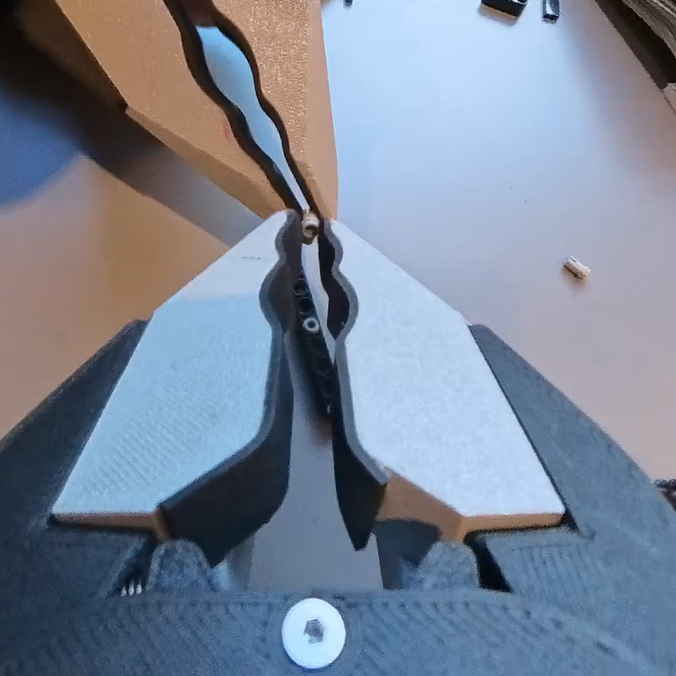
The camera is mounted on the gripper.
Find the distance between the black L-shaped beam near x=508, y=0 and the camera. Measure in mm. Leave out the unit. 264
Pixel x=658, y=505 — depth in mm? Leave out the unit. 71
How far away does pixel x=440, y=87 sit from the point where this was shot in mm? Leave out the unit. 250
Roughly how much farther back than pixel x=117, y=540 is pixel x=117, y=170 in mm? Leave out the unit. 146
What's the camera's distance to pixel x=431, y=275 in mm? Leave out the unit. 219
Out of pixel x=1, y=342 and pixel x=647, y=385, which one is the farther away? pixel x=647, y=385
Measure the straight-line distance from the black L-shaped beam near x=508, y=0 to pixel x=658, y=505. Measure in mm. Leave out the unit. 285
